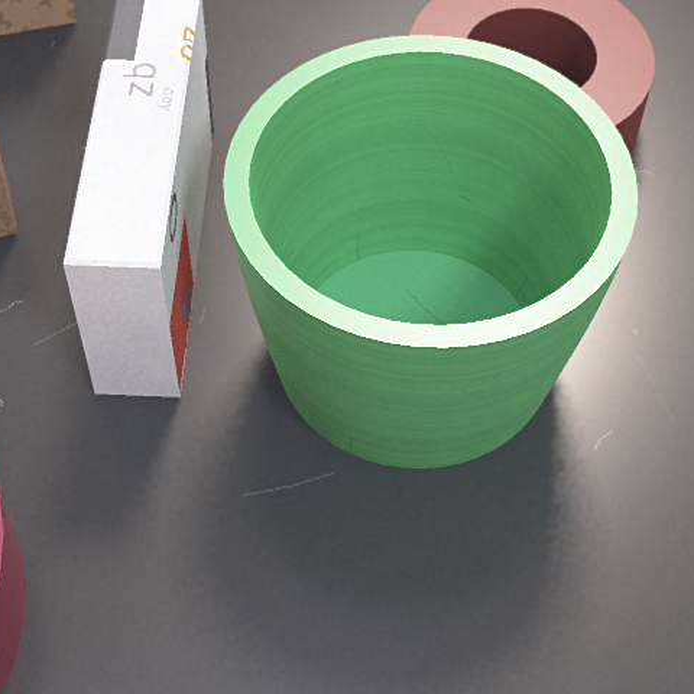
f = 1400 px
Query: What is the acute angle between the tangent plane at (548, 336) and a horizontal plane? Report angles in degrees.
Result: 85°.
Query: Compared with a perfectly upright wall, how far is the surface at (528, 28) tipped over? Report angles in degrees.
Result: 0°.
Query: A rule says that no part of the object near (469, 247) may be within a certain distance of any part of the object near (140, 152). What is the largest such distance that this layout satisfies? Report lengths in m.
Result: 0.012 m.
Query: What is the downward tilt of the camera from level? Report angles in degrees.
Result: 55°.
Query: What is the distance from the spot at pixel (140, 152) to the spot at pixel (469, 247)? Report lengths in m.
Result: 0.081 m.
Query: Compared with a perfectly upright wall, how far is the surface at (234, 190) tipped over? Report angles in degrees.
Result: 90°.
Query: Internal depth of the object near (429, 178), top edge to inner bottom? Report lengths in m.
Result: 0.054 m.
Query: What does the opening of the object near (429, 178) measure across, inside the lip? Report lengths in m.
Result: 0.068 m.
